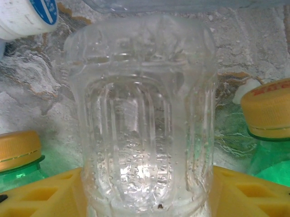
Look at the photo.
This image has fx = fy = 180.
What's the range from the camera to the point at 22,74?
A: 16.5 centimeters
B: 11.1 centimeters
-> B
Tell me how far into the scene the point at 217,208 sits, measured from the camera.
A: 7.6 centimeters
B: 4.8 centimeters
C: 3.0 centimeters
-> A
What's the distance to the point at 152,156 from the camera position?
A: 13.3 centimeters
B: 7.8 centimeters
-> B
